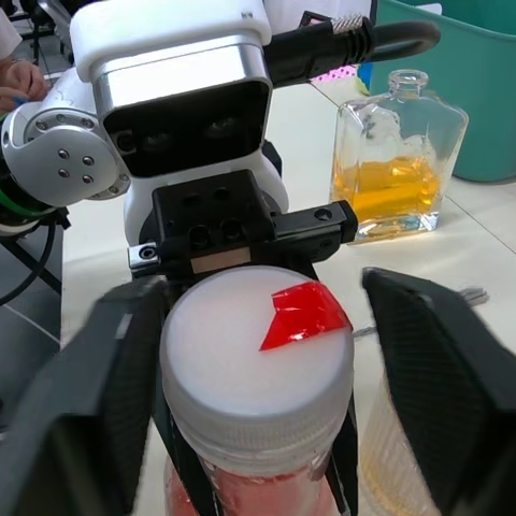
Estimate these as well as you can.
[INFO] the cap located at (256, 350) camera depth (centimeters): 9
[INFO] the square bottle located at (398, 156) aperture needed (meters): 0.10
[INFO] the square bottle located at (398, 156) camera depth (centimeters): 36
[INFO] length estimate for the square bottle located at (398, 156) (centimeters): 15
